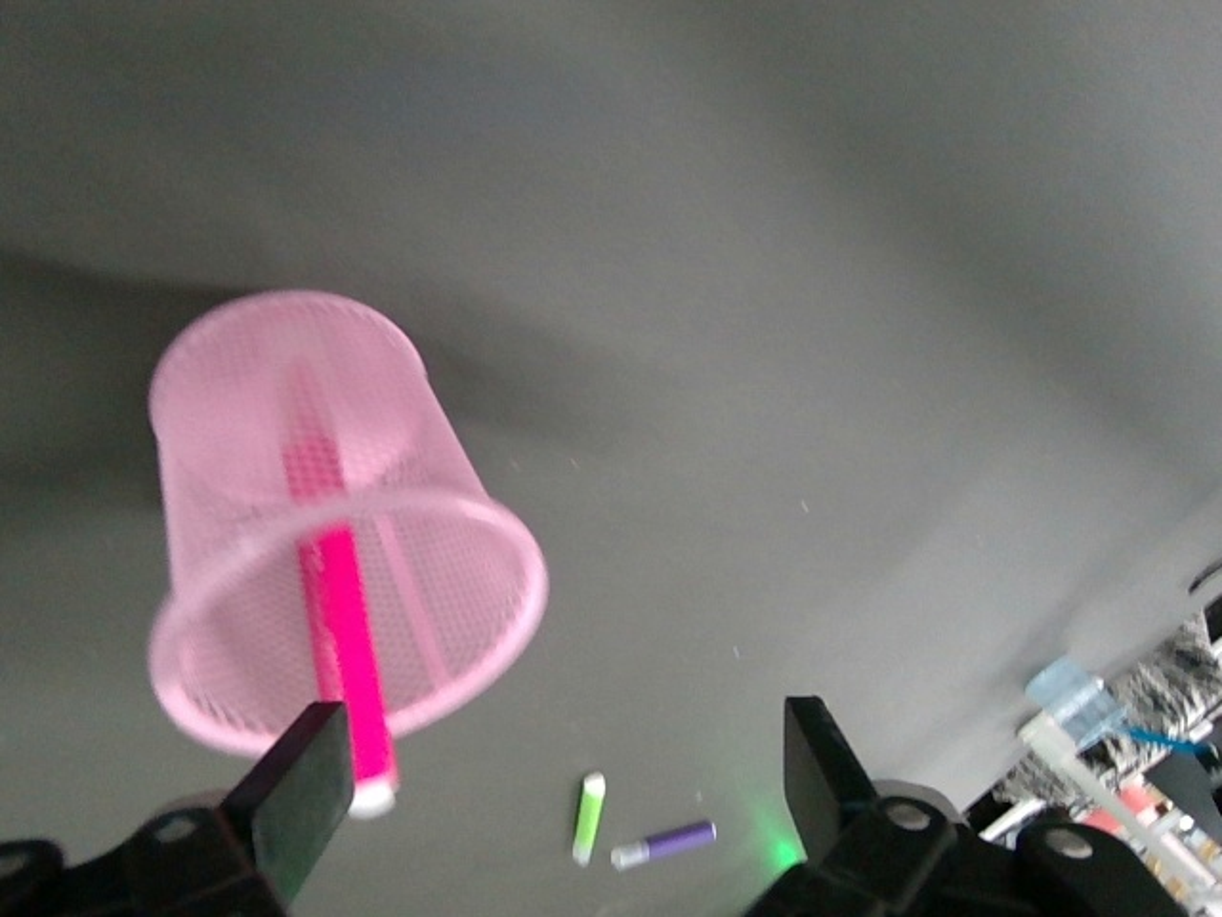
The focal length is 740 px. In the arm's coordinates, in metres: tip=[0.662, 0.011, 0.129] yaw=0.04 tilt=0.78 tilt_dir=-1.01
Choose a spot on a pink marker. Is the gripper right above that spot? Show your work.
Pink marker: pixel (340, 640)
Spot straight below the gripper: (473, 548)
Gap right in the image: about -0.040 m
Gap up in the image: about -0.002 m
Image right, in the arm's axes = (cos(yaw), sin(yaw)) = (cos(0.04), sin(0.04)) = (0.999, 0.040)
Image up, in the arm's axes = (-sin(yaw), cos(yaw)) = (-0.040, 0.999)
Move = gap right * image right + gap up * image up = -0.040 * (0.999, 0.040) + (-0.002) * (-0.040, 0.999) = (-0.040, -0.004) m
Target = tip + move = (0.662, 0.011) + (-0.040, -0.004) = (0.622, 0.007) m
Distance to move = sqrt((-0.040)^2 + (-0.004)^2) = 0.040 m
Lined up (within 0.02 m)? 0.040 >= 0.02, so no
